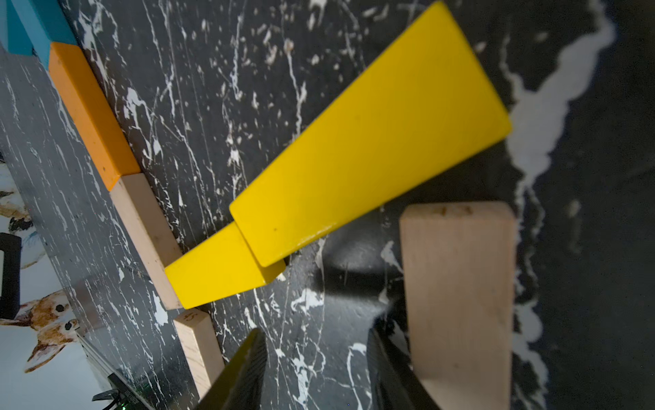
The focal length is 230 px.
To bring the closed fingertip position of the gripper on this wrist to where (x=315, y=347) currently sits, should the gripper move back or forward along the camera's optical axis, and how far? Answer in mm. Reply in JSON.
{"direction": "forward", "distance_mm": 19}

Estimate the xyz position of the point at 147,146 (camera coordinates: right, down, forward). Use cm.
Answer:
(-10.6, -3.5, 14.2)

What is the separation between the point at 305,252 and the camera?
3.91 inches

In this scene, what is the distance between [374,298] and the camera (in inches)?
3.46

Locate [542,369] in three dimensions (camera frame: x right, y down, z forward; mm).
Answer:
(64, 43, 65)

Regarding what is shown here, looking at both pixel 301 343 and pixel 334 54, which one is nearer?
pixel 334 54

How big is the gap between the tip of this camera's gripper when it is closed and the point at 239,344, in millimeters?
86

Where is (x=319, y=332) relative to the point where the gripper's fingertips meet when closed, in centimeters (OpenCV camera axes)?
(0.0, 0.5, 1.4)

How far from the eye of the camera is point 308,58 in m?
0.075

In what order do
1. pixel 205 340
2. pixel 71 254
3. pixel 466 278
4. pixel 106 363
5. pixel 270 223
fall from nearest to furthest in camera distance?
pixel 466 278, pixel 270 223, pixel 205 340, pixel 71 254, pixel 106 363

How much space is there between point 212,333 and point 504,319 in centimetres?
17.5

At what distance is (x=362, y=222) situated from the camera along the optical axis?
3.20 inches

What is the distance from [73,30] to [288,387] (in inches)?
9.88

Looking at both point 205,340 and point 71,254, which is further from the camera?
point 71,254

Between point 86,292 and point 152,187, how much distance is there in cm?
36.7

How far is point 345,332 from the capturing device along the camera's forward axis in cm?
10.1

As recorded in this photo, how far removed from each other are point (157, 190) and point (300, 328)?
0.405ft

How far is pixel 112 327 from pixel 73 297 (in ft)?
0.636

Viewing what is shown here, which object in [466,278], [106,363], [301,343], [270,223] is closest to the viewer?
[466,278]

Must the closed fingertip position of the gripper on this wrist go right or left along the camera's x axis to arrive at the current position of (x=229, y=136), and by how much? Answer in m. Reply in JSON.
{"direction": "left", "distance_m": 0.041}

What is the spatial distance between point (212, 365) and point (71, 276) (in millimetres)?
420

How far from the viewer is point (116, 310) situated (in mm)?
304

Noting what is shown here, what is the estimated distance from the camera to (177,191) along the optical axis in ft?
0.456

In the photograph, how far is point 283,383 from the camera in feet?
0.457

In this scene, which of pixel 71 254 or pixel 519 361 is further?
pixel 71 254

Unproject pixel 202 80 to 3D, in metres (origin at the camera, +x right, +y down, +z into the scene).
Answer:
(-0.052, -0.053, 0.102)

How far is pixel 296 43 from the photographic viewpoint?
2.98 inches
